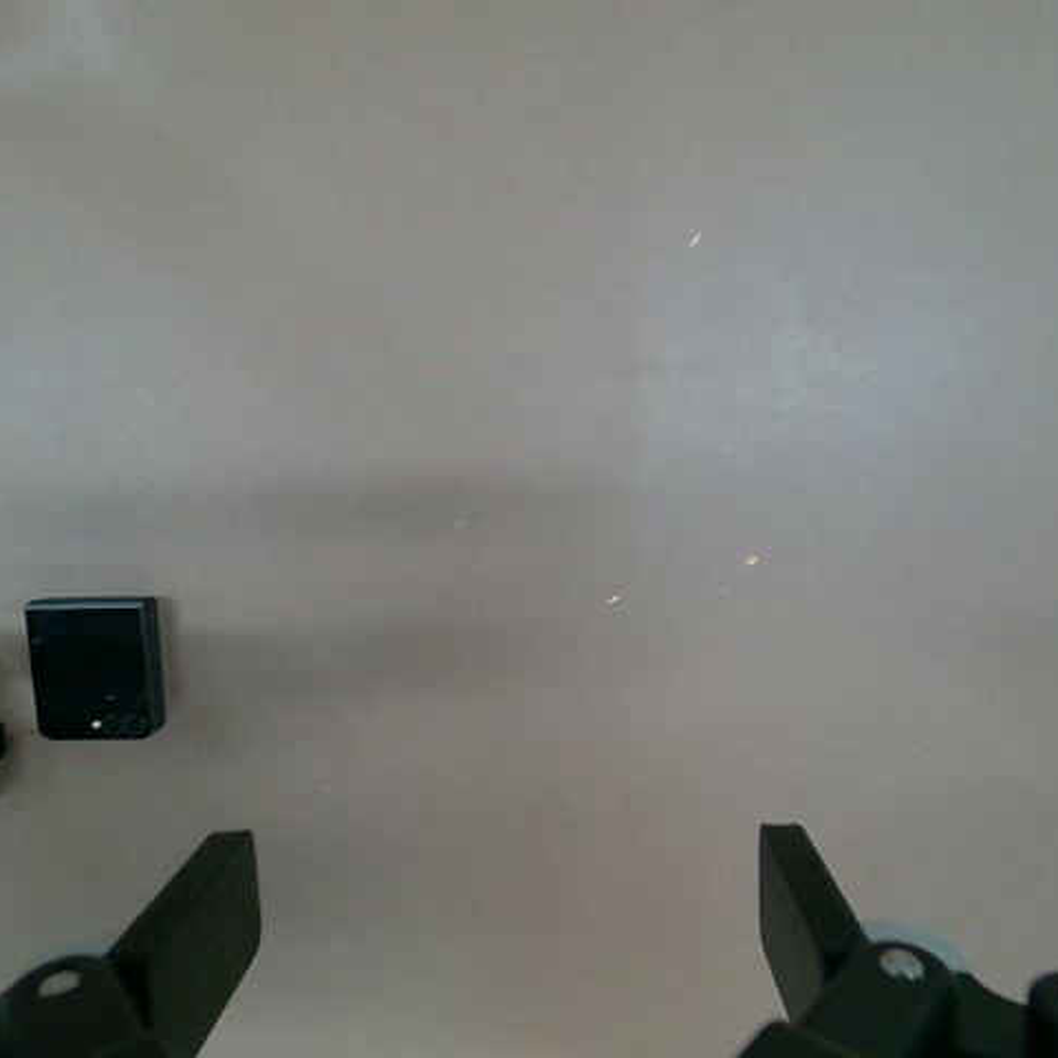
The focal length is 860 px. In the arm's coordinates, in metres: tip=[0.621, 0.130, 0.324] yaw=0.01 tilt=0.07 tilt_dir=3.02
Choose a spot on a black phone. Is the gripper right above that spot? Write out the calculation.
Black phone: at (98, 662)
Spot straight below the gripper: (579, 574)
Offset right in the picture ≈ -0.279 m
Offset up in the picture ≈ -0.048 m
Picture right, in the arm's axes = (cos(yaw), sin(yaw)) = (cos(0.01), sin(0.01)) = (1.000, 0.010)
Picture up, in the arm's axes = (-sin(yaw), cos(yaw)) = (-0.010, 1.000)
Move = offset right × picture right + offset up × picture up = -0.279 × (1.000, 0.010) + (-0.048) × (-0.010, 1.000) = (-0.279, -0.051) m
Goal = tip + move = (0.621, 0.130) + (-0.279, -0.051) = (0.342, 0.079) m
Distance to move = √((-0.279)² + (-0.051)²) = 0.284 m
Lined up (within 0.02 m)? 0.284 ≥ 0.02, so no
